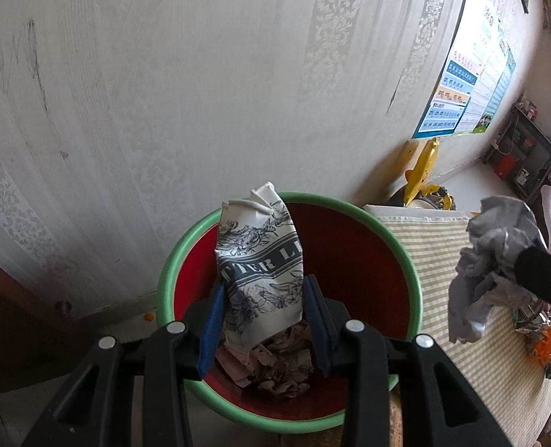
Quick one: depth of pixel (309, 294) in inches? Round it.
4 inches.
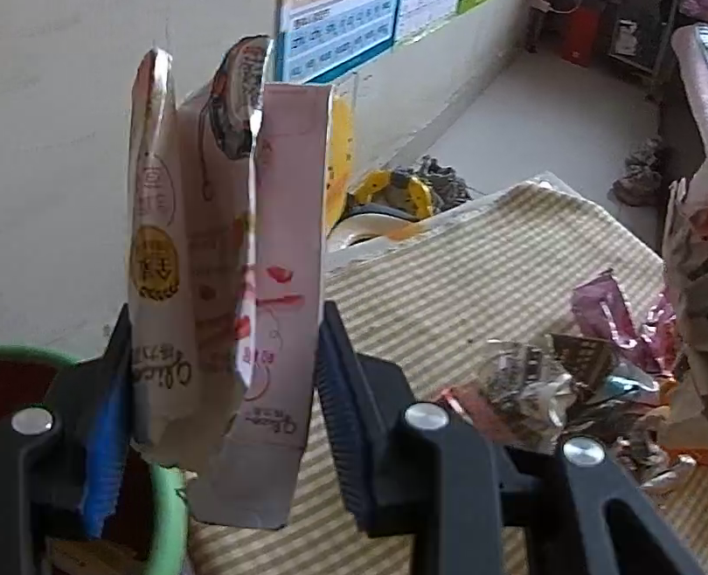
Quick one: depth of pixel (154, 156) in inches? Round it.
4 inches.
